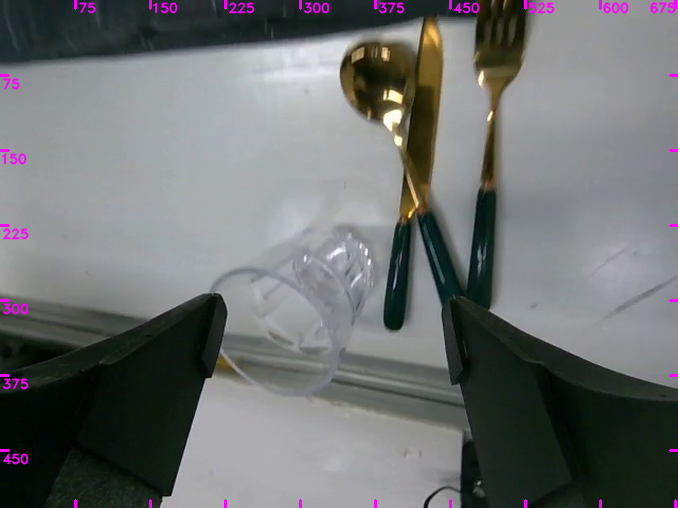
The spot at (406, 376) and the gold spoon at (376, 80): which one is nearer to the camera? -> The gold spoon at (376, 80).
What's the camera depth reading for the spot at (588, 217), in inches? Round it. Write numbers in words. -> Nine inches.
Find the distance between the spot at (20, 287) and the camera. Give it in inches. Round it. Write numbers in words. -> Nineteen inches.
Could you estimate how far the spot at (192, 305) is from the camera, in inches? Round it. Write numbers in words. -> Five inches.
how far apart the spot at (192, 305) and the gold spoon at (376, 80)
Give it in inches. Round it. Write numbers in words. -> Six inches.
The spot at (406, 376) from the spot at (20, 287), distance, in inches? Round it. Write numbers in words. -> Eighteen inches.
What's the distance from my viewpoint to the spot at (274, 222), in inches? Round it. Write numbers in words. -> Twelve inches.
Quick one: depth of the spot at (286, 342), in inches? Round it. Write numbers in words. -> Fourteen inches.
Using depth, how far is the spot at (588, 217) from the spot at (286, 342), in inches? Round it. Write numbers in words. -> Ten inches.
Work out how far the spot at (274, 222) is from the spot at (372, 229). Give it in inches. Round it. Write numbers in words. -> Three inches.
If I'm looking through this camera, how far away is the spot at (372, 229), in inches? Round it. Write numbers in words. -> Eleven inches.
